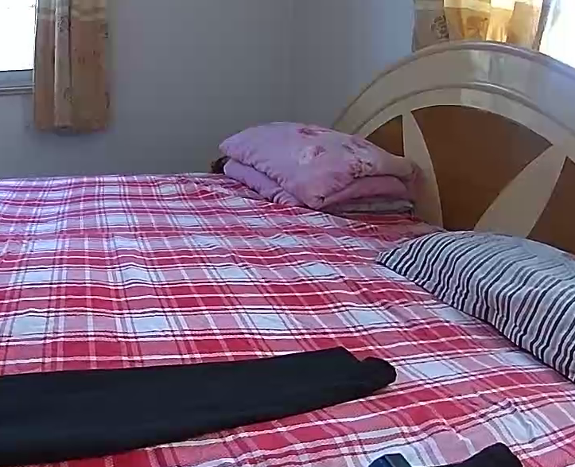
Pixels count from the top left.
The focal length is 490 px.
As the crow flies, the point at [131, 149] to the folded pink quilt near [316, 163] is 1.35 metres.
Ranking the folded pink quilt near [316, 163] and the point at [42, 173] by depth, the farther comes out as the point at [42, 173].
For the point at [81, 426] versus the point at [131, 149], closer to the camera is the point at [81, 426].
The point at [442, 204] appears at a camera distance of 1.40 metres.
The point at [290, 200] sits 1.28 metres from the camera.
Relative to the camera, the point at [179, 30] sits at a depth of 2.29 metres.
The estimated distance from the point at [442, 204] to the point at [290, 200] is 0.47 metres.
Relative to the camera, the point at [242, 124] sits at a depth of 2.53 metres.
